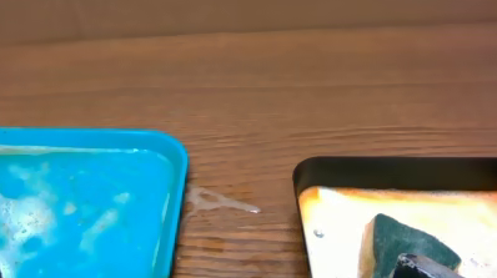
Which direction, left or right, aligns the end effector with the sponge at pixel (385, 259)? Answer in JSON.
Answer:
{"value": "right"}
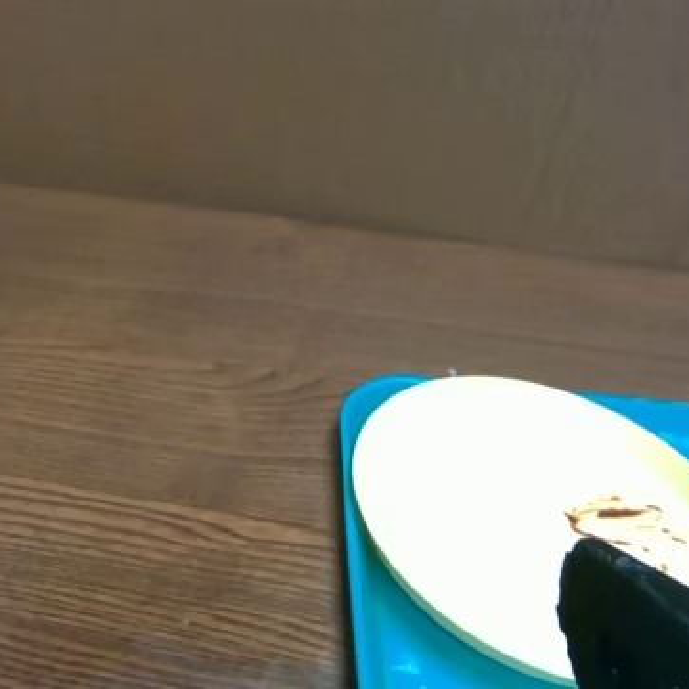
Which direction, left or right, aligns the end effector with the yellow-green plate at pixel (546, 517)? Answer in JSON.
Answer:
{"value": "right"}
